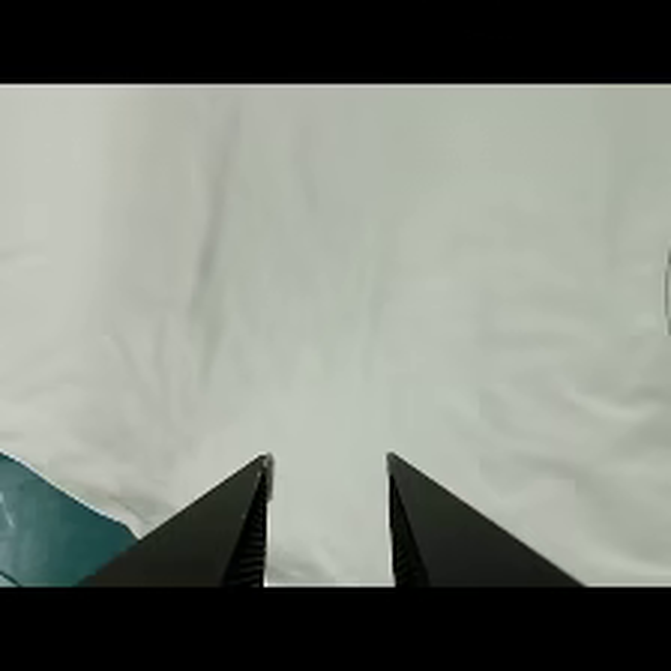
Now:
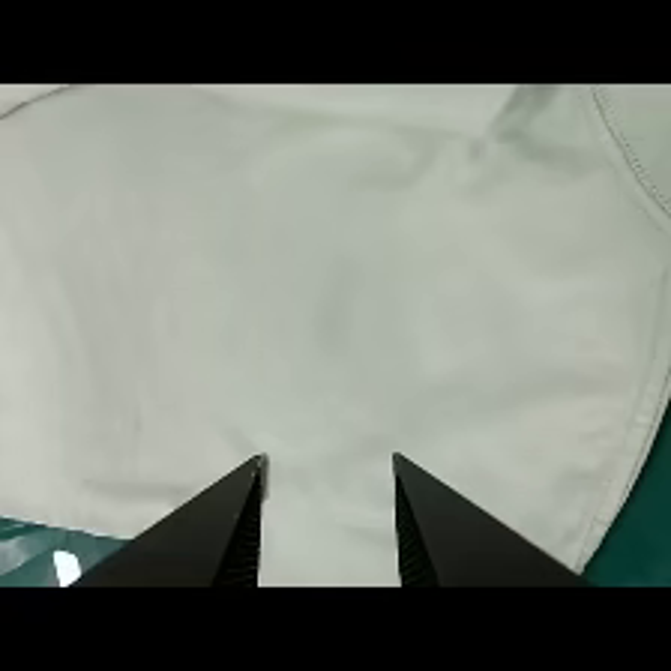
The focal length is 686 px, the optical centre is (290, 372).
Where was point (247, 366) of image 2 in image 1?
[383, 428]
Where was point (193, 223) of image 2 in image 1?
[385, 287]
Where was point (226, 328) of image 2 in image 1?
[378, 388]
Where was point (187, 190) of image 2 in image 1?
[392, 256]
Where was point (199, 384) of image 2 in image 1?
[328, 425]
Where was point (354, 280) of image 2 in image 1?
[524, 396]
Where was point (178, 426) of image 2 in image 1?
[290, 453]
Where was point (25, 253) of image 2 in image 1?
[200, 245]
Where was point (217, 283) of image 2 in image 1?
[386, 346]
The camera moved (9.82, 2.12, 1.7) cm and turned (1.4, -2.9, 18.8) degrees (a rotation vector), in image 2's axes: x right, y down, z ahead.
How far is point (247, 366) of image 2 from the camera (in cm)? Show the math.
Match in image 1: (383, 428)
Lens distortion: small
Without the rotation = (383, 428) rotated by (-1.4, 2.9, -18.8) degrees = (434, 406)
Disparity in x = 434 − 247 = 187 px
Pixels from centre = 434 − 290 = 144 px
Depth = (focal length × move right − pixels from centre × move ahead) ÷ disparity = (686 × 9.82 − 144 × 1.7) ÷ 187 = (6736.52 − 244.8) ÷ 187 = 6491.72 ÷ 187 = 34.7 cm
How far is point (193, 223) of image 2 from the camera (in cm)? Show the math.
Match in image 1: (385, 287)
Lens distortion: small
Without the rotation = (385, 287) rotated by (-1.4, 2.9, -18.8) degrees = (390, 271)
Disparity in x = 390 − 193 = 197 px
Pixels from centre = 390 − 290 = 100 px
Depth = (focal length × move right − pixels from centre × move ahead) ÷ disparity = (686 × 9.82 − 100 × 1.7) ÷ 197 = (6736.52 − 170) ÷ 197 = 6566.52 ÷ 197 = 33.3 cm
